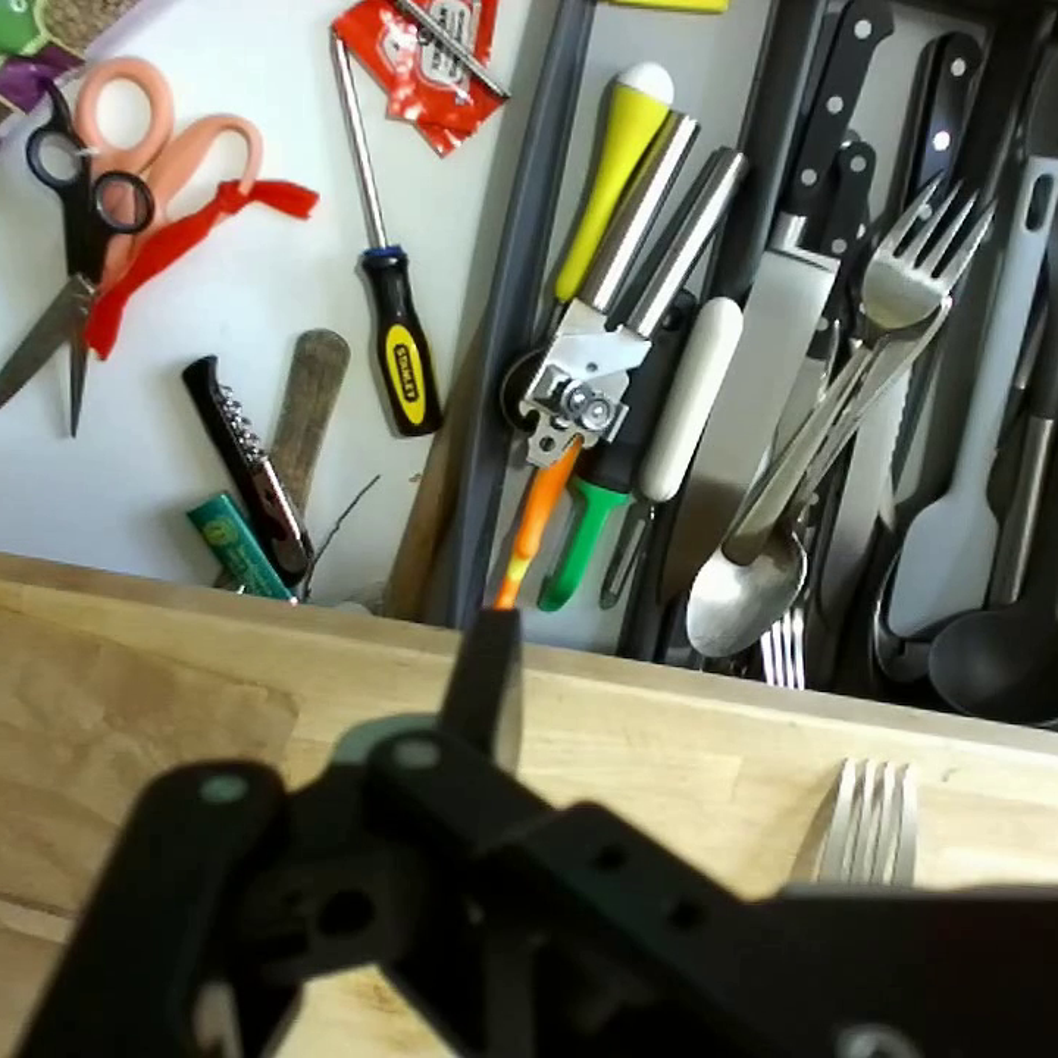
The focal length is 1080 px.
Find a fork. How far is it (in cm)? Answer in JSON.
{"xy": [867, 854], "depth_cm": 44.6}
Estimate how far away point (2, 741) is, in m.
0.41
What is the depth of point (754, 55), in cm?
52.0
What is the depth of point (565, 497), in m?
0.58
